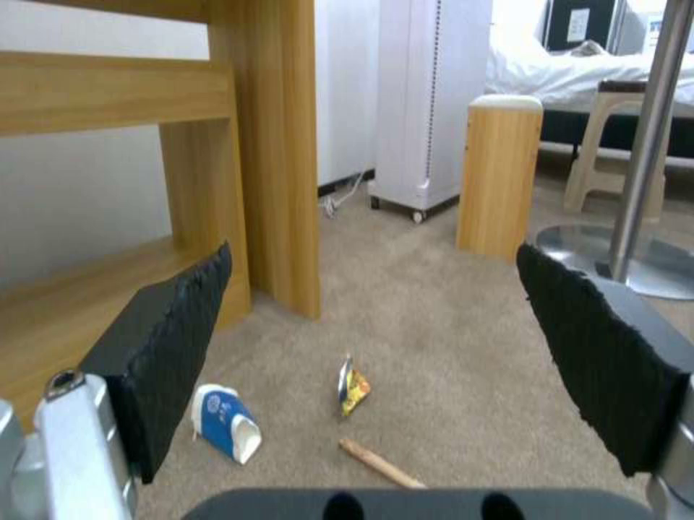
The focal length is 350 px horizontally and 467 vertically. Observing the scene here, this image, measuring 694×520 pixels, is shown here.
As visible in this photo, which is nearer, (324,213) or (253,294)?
(253,294)

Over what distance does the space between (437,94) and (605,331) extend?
141.9 cm

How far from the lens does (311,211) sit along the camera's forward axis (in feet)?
2.737

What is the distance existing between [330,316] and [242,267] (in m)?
0.248

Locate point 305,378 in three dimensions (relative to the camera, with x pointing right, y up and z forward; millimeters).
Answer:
(-92, -191, 739)

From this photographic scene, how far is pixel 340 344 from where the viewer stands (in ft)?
2.723

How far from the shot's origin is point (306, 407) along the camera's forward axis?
26.50 inches

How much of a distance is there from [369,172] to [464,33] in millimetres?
878

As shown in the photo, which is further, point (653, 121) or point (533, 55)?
point (533, 55)

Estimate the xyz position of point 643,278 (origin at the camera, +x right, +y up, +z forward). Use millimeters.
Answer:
(927, -50, 1089)

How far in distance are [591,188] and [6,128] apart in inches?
78.66

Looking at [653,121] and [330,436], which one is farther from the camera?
[653,121]

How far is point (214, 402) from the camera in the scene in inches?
23.43

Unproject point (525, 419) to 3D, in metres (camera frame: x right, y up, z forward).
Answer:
(0.328, -0.227, 0.647)

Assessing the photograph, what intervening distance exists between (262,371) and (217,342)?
0.158 meters

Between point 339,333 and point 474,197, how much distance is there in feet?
2.158

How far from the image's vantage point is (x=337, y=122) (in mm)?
1868

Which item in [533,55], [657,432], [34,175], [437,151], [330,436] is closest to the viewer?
[657,432]

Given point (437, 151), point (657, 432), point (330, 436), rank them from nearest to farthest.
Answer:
point (657, 432) < point (330, 436) < point (437, 151)

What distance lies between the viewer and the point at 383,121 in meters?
1.531

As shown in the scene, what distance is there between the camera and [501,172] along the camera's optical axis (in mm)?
1166

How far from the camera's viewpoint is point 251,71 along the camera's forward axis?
0.845m

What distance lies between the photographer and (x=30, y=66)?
51.9cm
